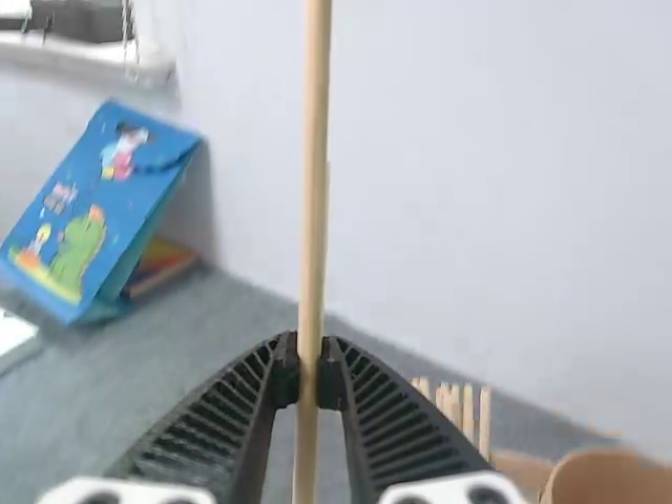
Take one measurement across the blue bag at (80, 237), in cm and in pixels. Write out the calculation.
Real span ≈ 25.2 cm
Endpoints: (48, 311), (137, 111)
Span in pixels = √((137 − 48)² + (311 − 111)²) = 219 px
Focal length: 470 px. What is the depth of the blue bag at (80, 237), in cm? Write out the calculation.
Depth = focal length × real span / span in pixels = 470 × 25.2 / 219 = 54.1 cm
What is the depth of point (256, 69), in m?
0.505
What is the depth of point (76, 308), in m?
0.516
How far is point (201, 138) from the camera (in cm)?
56.4
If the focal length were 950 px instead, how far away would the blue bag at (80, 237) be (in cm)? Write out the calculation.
Depth = focal length × real span / span in pixels = 950 × 25.2 / 219 = 109.3 cm
